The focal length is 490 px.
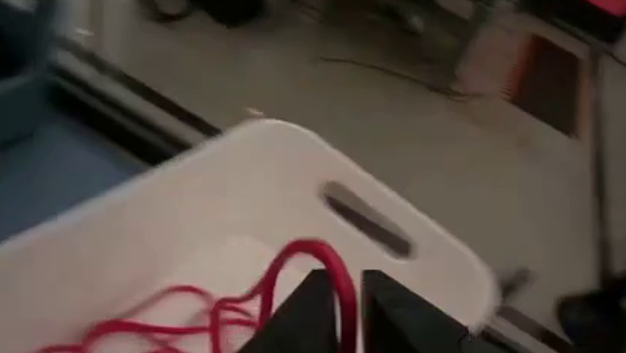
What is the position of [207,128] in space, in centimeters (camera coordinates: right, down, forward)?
(-36.3, -16.5, 170.3)

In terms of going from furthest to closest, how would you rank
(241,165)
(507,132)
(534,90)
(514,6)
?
(514,6) → (534,90) → (507,132) → (241,165)

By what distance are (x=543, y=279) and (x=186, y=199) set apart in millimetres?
1791

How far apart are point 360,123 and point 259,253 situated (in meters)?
1.810

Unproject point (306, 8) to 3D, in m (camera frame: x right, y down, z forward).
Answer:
(-0.038, -0.887, 2.667)

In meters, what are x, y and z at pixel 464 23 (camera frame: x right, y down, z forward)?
(0.764, -0.766, 2.537)

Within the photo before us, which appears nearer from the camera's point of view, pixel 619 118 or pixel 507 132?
pixel 507 132

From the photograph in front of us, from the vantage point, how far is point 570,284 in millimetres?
1786

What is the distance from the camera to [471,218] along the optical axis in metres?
1.858

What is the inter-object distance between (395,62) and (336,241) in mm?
2431

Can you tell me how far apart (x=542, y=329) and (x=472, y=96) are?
142.5 cm

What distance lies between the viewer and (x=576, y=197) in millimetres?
2262

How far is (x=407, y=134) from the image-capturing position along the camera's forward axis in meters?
2.129

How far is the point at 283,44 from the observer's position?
2.304 metres

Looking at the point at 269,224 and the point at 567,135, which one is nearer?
the point at 269,224

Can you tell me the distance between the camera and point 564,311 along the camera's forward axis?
1637 millimetres

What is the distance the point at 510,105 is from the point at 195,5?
171.8 cm

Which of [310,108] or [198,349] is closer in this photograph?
[198,349]

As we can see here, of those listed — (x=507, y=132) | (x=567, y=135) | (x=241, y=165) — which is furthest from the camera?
(x=567, y=135)

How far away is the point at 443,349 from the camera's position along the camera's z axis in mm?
68

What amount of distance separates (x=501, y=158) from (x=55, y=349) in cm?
229.9

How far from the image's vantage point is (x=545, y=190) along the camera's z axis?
2203 mm

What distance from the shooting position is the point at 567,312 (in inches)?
64.02
